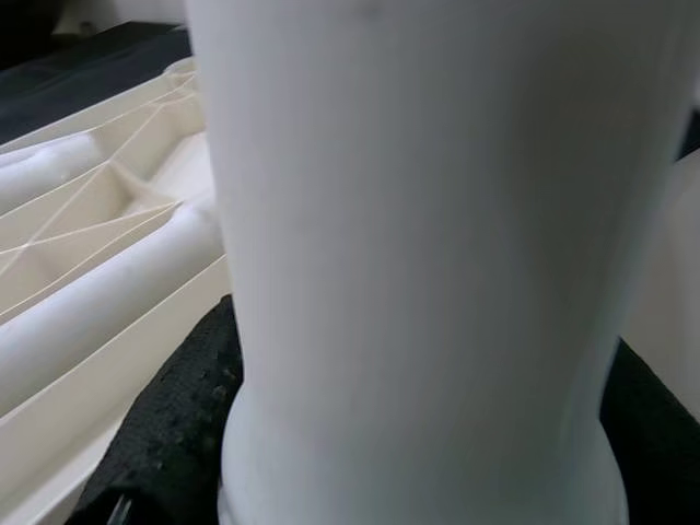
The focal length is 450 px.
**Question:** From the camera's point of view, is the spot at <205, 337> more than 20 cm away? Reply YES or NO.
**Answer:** NO

